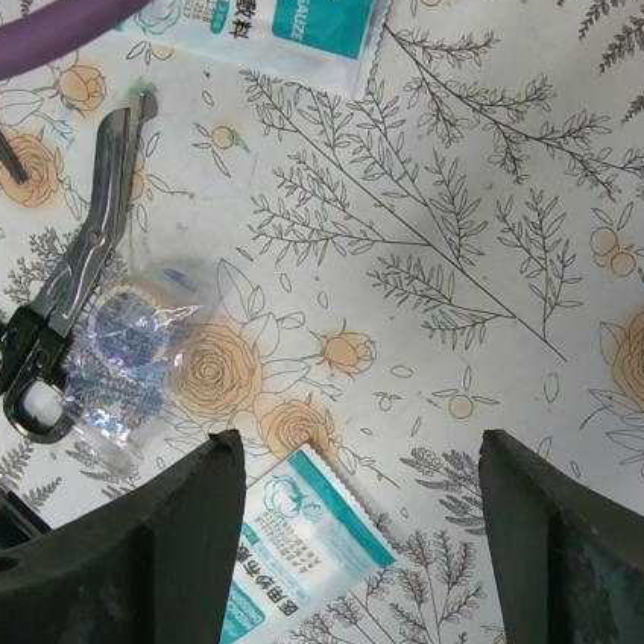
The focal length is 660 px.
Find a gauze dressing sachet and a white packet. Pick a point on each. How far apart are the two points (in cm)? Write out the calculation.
Gauze dressing sachet: at (293, 34), depth ~ 22.5 cm
White packet: at (312, 544), depth ~ 26.5 cm
Difference across the image ~ 18.7 cm
Depth difference = 26.5 - 22.5 = 4.0 cm
Total distance = sqrt(difference across the image**2 + depth difference**2) = sqrt(18.7**2 + 4.0**2) = 19.1 cm
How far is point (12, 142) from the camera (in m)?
0.253
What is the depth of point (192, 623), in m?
0.104
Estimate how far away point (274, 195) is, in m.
0.241
